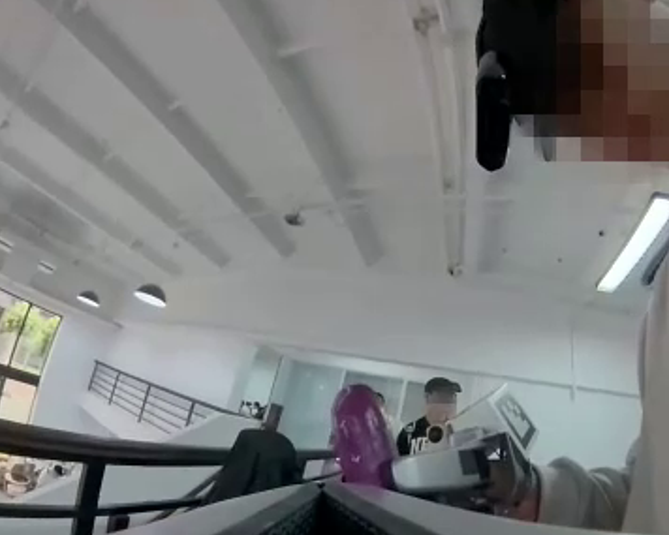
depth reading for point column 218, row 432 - 2.55 metres
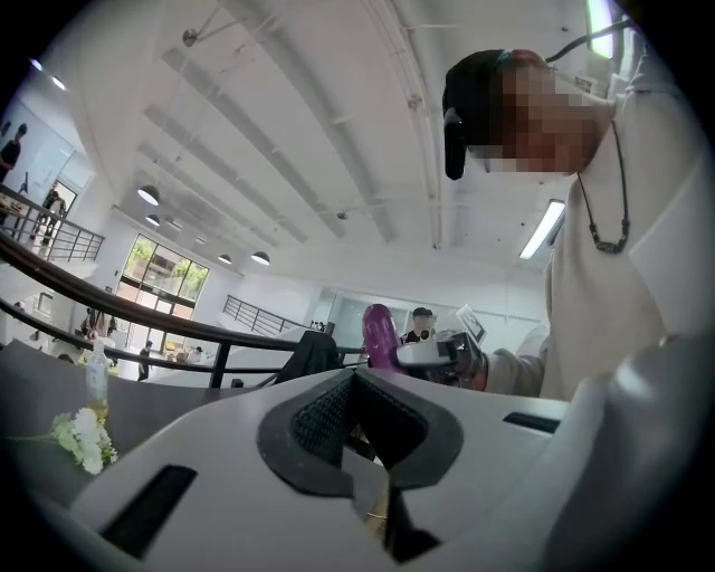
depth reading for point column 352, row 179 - 2.51 metres
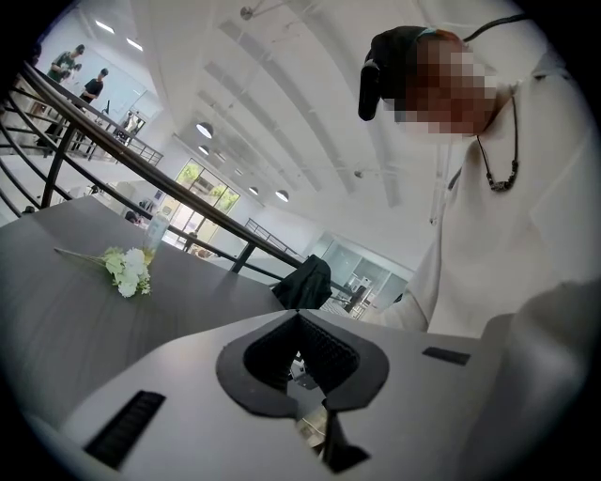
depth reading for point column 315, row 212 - 5.36 metres
